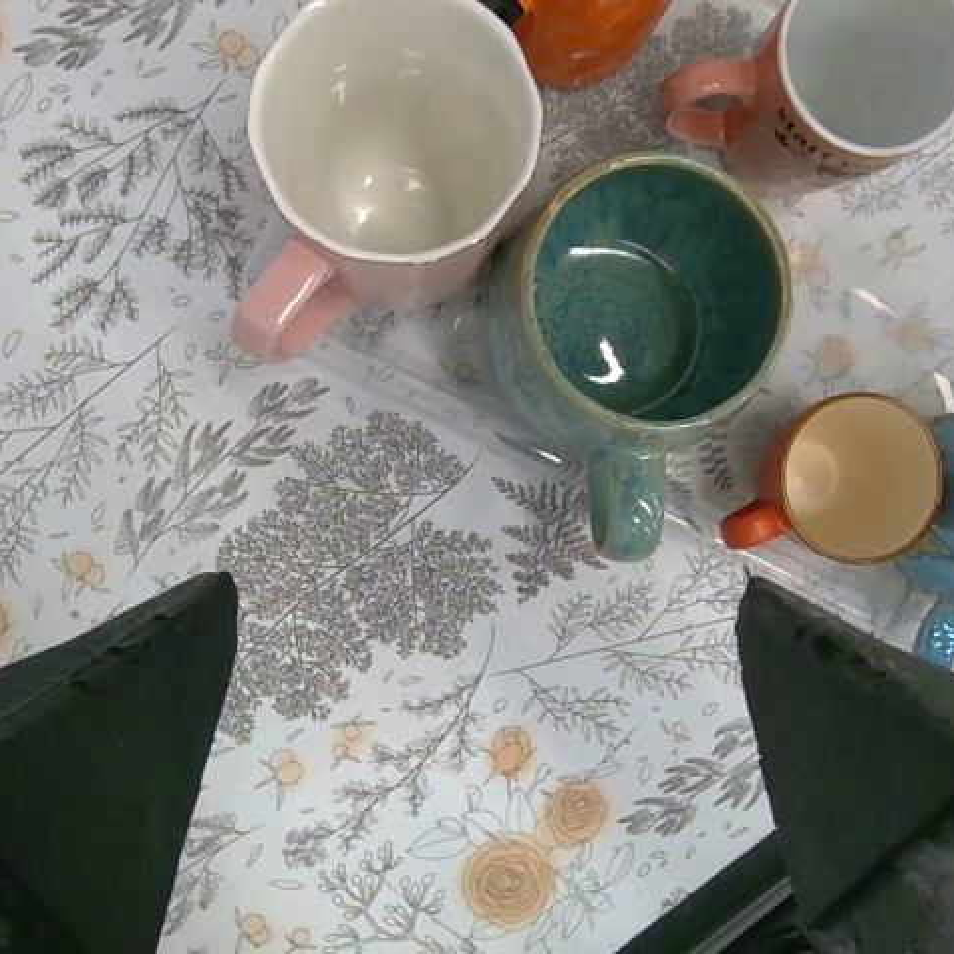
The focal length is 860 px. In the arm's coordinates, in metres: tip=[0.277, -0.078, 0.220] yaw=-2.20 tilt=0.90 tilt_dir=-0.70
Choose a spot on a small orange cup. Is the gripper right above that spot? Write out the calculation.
Small orange cup: pixel (849, 468)
Where the gripper would land: (442, 540)
Error right in the picture ≈ 0.152 m
Error up in the picture ≈ 0.029 m
Picture right, in the arm's axes = (cos(yaw), sin(yaw)) = (cos(-2.20), sin(-2.20)) = (-0.589, -0.808)
Picture up, in the arm's axes = (-sin(yaw), cos(yaw)) = (0.808, -0.589)
Move = error right × picture right + error up × picture up = 0.152 × (-0.589, -0.808) + 0.029 × (0.808, -0.589) = (-0.066, -0.140) m
Goal = tip + move = (0.277, -0.078) + (-0.066, -0.140) = (0.211, -0.218) m
Distance to move = √((-0.066)² + (-0.140)²) = 0.155 m
Lined up (within 0.02 m)? 0.155 ≥ 0.02, so no
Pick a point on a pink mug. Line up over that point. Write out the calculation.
Pink mug: pixel (849, 88)
Where the gripper would land: (442, 540)
Error right in the picture ≈ 0.138 m
Error up in the picture ≈ 0.160 m
Picture right, in the arm's axes = (cos(yaw), sin(yaw)) = (cos(-2.20), sin(-2.20)) = (-0.589, -0.808)
Picture up, in the arm's axes = (-sin(yaw), cos(yaw)) = (0.808, -0.589)
Move = error right × picture right + error up × picture up = 0.138 × (-0.589, -0.808) + 0.160 × (0.808, -0.589) = (0.048, -0.206) m
Goal = tip + move = (0.277, -0.078) + (0.048, -0.206) = (0.325, -0.284) m
Distance to move = √(0.048² + (-0.206)²) = 0.212 m
Lined up to begin with (within 0.02 m)? 0.212 ≥ 0.02, so no
